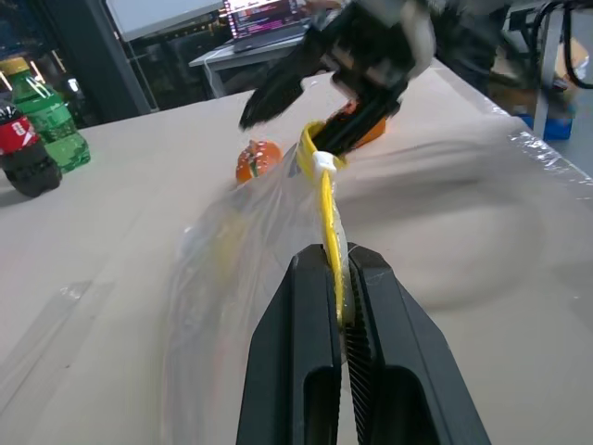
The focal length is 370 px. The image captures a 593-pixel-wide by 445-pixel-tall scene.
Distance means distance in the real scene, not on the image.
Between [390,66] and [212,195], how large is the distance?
8.42 inches

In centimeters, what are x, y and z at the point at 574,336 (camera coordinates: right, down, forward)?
(12.7, 5.0, 16.2)

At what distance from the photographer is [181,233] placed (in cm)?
31.5

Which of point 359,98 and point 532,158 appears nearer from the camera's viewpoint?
point 359,98

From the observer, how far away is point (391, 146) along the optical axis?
1.174 feet

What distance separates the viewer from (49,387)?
209 millimetres

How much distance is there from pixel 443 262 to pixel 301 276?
0.166 m

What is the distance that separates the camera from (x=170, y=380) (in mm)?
191

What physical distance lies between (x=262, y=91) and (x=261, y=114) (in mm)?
15

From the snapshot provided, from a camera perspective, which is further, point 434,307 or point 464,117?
point 464,117

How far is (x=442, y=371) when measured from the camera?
0.197 feet

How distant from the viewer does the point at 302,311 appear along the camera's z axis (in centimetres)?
6.7

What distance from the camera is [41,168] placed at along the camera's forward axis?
46.3 centimetres

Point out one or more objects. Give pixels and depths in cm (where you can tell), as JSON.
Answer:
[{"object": "clear plastic bag", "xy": [223, 268]}, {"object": "orange snacks", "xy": [258, 160], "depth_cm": 32.2}]

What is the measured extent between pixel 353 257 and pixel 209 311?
16.4cm

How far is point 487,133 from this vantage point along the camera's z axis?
33.7 centimetres

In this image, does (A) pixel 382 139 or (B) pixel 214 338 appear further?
(A) pixel 382 139

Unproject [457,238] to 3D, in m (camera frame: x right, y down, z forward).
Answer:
(0.103, 0.008, 0.231)
